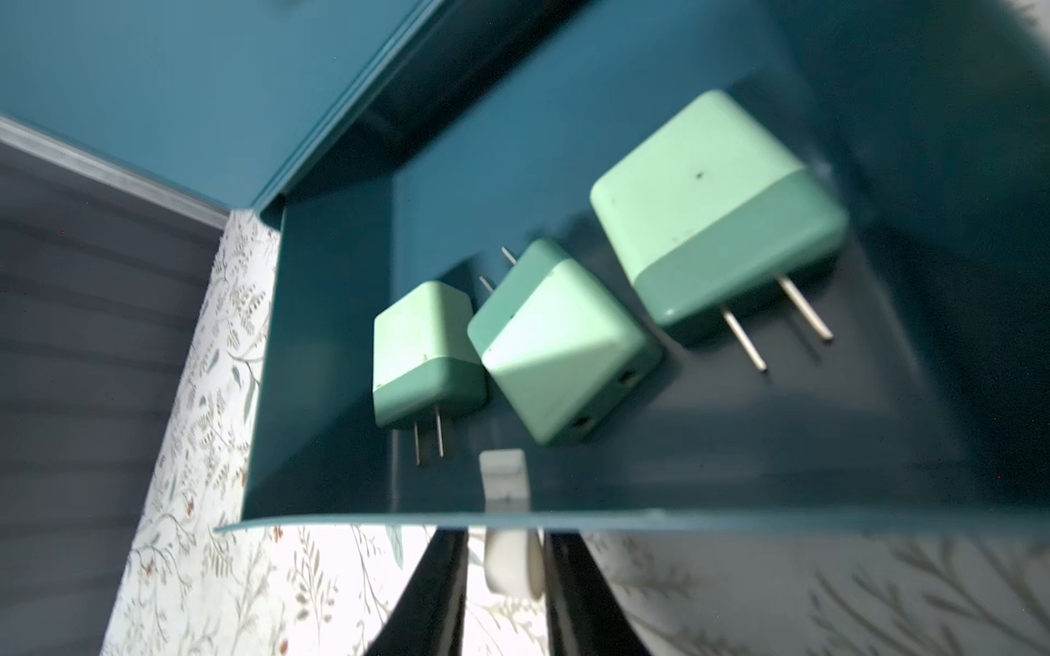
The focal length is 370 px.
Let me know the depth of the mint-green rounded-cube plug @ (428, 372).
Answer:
12.4 cm.
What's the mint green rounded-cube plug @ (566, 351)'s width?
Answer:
4.8 cm.
